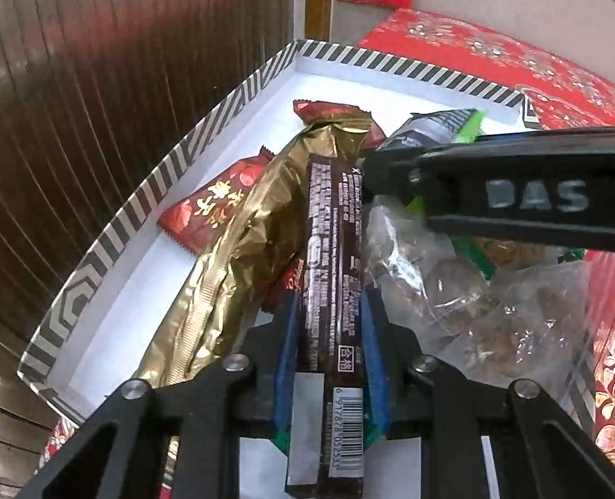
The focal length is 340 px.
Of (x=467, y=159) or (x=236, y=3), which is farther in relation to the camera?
(x=236, y=3)

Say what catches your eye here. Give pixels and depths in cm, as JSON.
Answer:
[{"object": "dark chocolate bar", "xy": [334, 292], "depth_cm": 12.0}]

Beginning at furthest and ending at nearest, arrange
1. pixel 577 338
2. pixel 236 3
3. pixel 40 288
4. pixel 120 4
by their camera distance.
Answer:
pixel 236 3 > pixel 40 288 > pixel 120 4 > pixel 577 338

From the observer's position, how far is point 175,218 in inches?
6.55

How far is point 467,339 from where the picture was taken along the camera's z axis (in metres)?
0.113

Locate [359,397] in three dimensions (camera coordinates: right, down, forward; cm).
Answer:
(1.6, 4.9, 10.3)

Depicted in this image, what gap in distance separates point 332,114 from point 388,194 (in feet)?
0.260

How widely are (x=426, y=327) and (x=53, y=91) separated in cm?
35.7

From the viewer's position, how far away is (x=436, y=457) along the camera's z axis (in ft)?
0.170

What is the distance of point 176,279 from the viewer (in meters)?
0.161

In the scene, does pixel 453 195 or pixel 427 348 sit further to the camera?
pixel 427 348

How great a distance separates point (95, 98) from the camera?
283mm

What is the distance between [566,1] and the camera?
38.3 centimetres

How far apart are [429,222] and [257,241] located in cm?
7.7

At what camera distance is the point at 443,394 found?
6.7 cm

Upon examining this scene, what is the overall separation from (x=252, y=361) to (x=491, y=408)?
0.059 meters

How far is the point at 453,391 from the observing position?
67 millimetres

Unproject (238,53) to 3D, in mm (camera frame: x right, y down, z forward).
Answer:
(-121, -326, 491)
